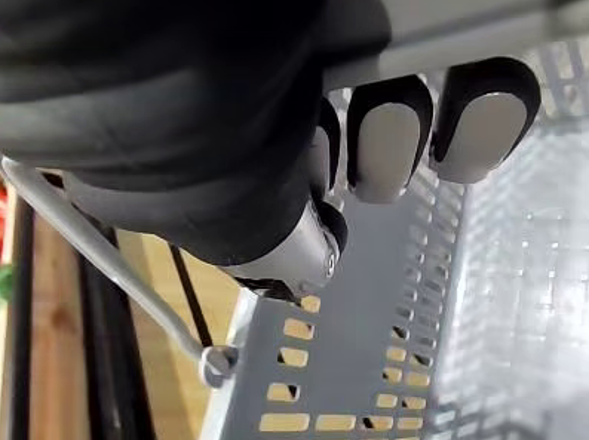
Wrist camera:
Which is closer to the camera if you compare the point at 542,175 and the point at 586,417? the point at 586,417
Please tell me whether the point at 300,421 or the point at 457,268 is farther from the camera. the point at 457,268
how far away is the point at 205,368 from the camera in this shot approx. 16.1 centimeters
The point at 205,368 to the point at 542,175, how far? approx. 25.6 centimeters
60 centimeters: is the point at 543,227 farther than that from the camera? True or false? false
